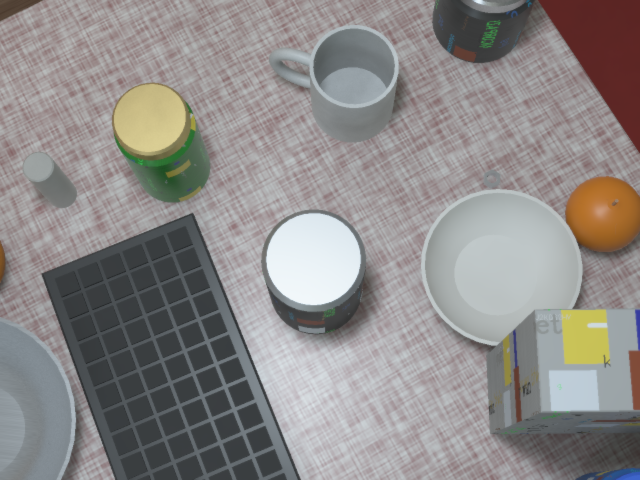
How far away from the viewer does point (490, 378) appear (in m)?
0.797

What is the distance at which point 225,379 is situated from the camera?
800 millimetres

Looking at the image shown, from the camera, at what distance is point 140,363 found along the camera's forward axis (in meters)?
0.804

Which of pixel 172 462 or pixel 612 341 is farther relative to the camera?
pixel 172 462

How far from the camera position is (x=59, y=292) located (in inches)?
32.34

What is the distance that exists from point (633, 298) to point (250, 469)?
0.331 m

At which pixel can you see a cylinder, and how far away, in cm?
(49, 179), 78.6 cm

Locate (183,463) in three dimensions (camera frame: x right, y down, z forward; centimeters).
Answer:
(-10.3, 16.9, 78.5)

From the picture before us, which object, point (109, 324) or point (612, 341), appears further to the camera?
point (109, 324)

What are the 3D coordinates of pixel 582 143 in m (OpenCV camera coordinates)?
(0.218, -0.080, 0.861)

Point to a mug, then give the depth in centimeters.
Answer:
(347,79), 87.3 centimeters

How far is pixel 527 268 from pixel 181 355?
283 mm

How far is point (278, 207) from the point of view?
2.791ft

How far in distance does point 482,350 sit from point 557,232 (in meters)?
0.110

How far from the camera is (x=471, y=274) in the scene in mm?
831

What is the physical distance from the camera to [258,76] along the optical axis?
879mm

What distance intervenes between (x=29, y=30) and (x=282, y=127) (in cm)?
23.6

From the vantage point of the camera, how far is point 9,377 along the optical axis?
814 millimetres
